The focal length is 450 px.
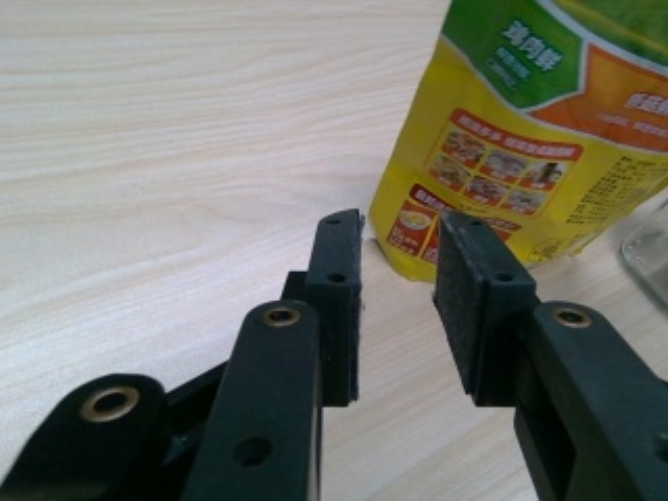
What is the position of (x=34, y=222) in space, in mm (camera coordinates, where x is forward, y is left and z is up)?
(200, 125, 12)

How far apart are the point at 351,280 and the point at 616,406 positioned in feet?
0.148

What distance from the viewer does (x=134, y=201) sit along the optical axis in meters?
0.217

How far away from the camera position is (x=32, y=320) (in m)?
0.176

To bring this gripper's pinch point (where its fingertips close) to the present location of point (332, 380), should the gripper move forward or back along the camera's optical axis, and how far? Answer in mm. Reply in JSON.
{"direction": "back", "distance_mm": 21}

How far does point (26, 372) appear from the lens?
164 millimetres

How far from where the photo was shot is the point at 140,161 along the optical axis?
0.232 m

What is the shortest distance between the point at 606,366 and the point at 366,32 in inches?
14.14

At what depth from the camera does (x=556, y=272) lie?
0.246 m

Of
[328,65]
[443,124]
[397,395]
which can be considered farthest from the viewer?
[328,65]

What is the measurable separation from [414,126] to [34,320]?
0.527 feet

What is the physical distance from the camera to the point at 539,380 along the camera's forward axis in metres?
0.070

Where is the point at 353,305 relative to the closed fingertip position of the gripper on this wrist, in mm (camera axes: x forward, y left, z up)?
(-23, 9, -15)

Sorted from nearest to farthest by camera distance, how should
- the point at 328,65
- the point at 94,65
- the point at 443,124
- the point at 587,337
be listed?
1. the point at 587,337
2. the point at 443,124
3. the point at 94,65
4. the point at 328,65

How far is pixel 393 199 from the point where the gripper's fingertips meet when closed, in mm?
98

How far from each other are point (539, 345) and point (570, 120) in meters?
0.108

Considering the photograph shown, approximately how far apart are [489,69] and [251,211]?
13.0 centimetres

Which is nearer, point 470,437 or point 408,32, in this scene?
point 470,437

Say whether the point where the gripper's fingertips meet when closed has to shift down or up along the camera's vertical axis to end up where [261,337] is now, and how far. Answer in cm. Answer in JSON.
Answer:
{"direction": "down", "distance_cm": 1.8}

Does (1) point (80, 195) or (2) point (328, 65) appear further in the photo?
(2) point (328, 65)

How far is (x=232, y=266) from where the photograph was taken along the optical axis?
0.207m

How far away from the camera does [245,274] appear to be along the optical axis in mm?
206

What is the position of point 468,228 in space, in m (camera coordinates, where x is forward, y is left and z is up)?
(0.099, -0.030, 0.005)

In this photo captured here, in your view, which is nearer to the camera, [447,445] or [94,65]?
[447,445]

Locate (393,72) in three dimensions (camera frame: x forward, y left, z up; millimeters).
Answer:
(335, -45, 133)

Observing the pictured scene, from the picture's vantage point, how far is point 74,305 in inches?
7.17

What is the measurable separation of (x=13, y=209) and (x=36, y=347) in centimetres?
6.8
